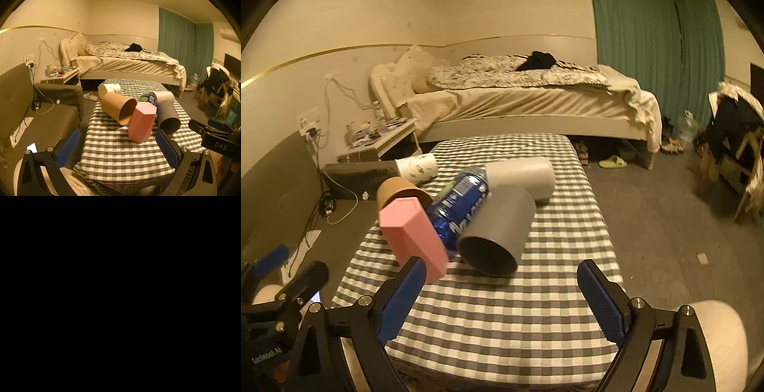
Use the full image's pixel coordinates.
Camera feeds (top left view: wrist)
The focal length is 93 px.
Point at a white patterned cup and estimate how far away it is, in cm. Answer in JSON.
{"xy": [110, 89], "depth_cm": 36.6}
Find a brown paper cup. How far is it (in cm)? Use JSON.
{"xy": [117, 107], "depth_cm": 24.3}
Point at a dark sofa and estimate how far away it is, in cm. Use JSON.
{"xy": [37, 117], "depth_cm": 52.8}
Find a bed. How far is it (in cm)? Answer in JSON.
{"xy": [128, 63], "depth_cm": 125.1}
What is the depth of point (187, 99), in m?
1.470
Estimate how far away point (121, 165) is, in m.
0.174
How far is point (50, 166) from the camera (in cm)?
4.1
